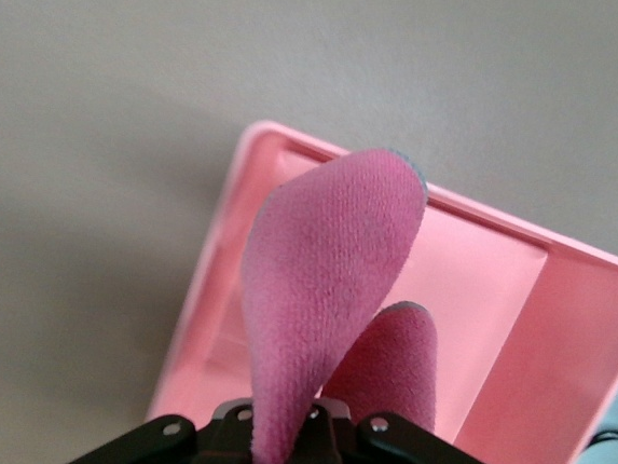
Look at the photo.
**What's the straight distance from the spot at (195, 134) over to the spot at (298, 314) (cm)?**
22.7 cm.

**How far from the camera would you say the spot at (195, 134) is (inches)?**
12.1 in.

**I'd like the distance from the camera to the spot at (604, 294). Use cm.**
27.1 cm.

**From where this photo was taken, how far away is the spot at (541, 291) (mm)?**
319 mm.

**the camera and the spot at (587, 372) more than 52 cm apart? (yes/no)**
No.

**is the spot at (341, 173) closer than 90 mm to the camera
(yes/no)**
No.

